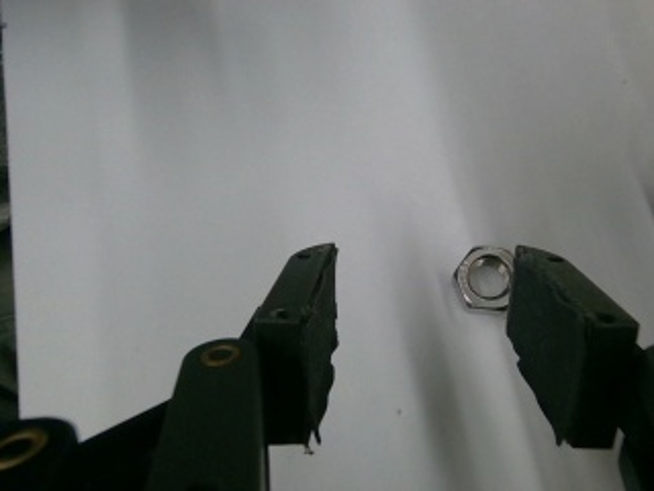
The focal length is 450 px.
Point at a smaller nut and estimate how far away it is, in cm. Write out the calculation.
Pixel: (483, 271)
Endpoints: (483, 246), (483, 309)
Span in the image = 309 - 246 = 63 px
True span ~ 2.2 cm
Distance from the camera = focal length * true span / span in the image = 450 * 2.2 / 63 = 15.7 cm
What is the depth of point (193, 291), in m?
0.166
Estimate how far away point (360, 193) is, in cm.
17.1
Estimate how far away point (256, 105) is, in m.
0.185
